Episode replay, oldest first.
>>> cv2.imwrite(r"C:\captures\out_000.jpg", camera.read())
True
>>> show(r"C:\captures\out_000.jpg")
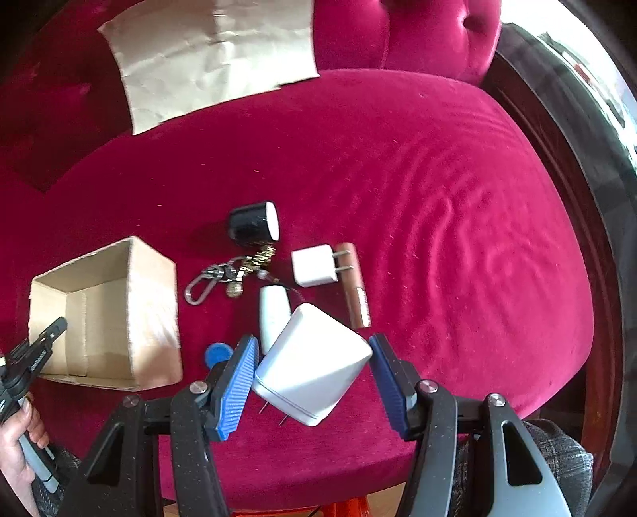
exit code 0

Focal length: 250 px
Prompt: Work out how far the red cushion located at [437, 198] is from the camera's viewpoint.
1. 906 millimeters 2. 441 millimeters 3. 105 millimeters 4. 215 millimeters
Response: 4

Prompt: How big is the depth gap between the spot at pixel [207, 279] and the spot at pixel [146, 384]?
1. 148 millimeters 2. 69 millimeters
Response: 2

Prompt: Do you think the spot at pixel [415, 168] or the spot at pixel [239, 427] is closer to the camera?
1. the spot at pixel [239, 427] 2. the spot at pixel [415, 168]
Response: 1

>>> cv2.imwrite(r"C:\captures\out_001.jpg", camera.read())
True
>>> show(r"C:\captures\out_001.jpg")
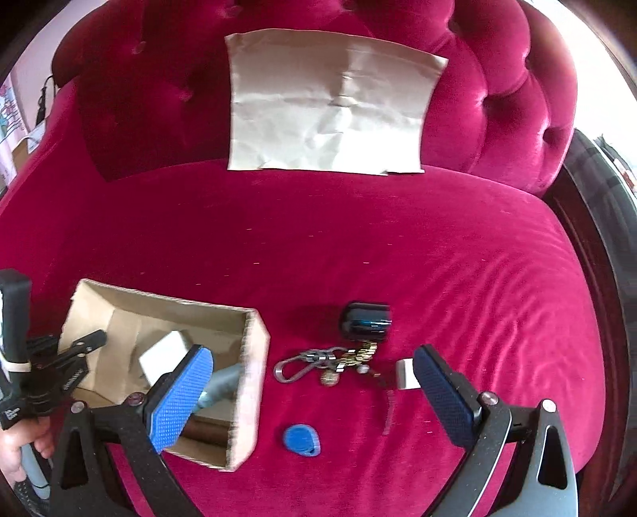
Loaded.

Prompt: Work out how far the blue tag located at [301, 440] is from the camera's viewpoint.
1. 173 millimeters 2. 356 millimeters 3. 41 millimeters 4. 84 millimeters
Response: 1

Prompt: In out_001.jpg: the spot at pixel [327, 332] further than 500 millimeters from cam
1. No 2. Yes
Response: 1

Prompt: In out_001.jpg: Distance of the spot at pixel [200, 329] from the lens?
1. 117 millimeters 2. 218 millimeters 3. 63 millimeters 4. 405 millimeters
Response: 2

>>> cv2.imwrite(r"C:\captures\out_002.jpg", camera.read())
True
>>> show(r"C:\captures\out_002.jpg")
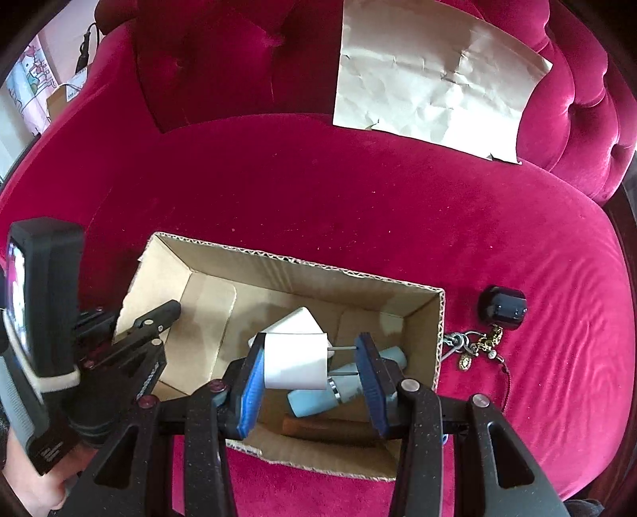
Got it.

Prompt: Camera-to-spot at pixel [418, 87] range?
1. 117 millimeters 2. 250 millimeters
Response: 2

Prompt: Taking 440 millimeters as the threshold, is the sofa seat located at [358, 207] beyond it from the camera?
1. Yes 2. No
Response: 2

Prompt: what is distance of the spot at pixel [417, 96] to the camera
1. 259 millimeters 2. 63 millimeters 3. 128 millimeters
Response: 1

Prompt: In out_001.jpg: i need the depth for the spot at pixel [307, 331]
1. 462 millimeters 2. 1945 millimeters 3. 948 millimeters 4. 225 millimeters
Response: 4

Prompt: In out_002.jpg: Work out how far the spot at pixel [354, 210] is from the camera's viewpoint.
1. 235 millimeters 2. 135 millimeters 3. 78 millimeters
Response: 1

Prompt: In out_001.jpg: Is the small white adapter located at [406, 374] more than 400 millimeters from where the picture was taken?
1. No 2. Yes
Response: 1

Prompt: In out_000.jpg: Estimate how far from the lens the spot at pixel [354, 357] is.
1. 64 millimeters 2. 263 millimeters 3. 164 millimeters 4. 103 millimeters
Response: 4

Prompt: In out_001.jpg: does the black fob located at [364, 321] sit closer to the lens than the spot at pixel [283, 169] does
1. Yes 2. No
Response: 1

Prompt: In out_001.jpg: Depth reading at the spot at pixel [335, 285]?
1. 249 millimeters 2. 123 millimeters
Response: 1

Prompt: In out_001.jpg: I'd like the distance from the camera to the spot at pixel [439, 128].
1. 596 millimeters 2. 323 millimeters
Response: 2

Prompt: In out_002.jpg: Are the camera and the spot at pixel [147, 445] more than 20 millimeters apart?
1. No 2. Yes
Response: 2

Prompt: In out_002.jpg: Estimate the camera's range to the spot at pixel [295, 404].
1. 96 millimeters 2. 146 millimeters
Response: 2

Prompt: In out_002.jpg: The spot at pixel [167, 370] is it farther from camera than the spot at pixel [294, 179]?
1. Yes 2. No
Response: 2

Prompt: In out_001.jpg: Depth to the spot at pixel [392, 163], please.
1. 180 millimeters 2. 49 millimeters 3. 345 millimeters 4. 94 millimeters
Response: 3

